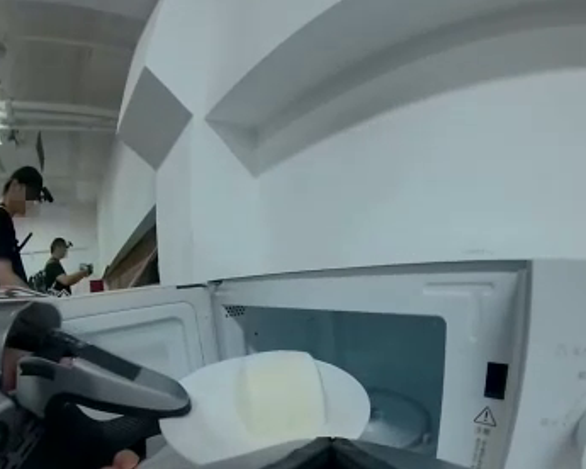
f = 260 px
Depth difference? the surface at (389, 388) vs. the small triangular warning label at (484, 418). (in cm)
25.8

Depth difference? the surface at (386, 192) vs. the surface at (445, 140). (in cm)
7.8

Depth difference? the surface at (484, 184) vs. the surface at (544, 349). (in cm)
27.8

Depth difference? the surface at (505, 237) vs. the surface at (525, 369). (in cm)
24.3

Q: distance between the small triangular warning label at (484, 418) and the surface at (525, 369)? (in cm)
5.1

